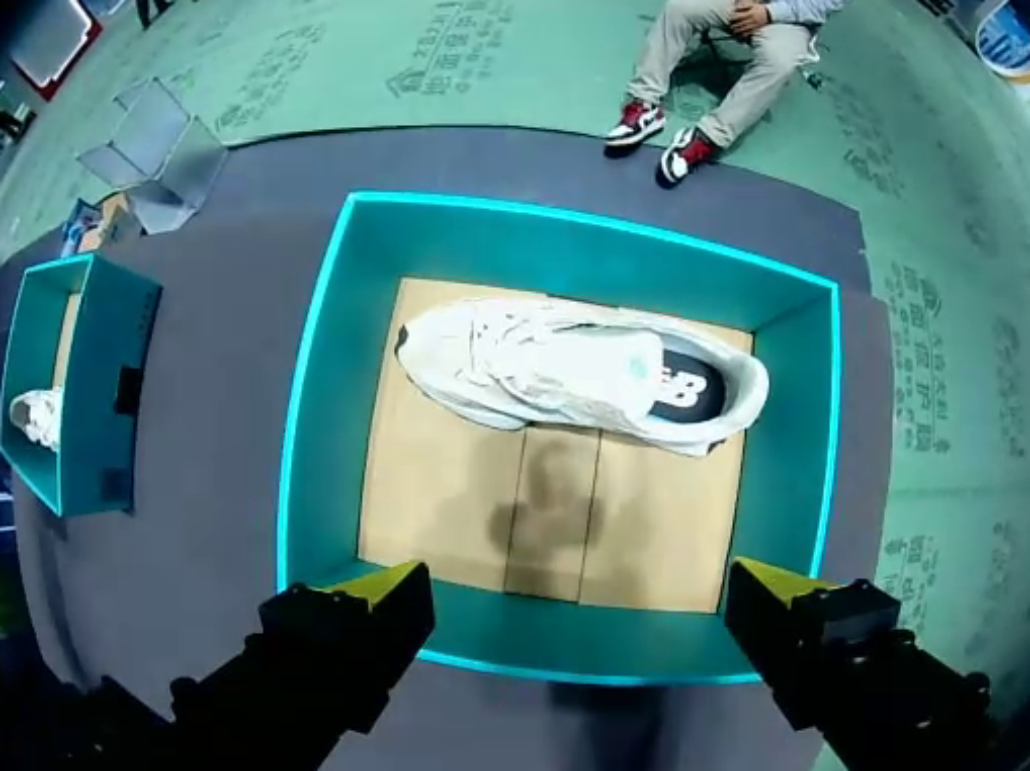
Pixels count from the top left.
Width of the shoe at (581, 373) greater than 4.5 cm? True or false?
True

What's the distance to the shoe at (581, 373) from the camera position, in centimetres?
The shoe at (581, 373) sits about 29.6 cm away.

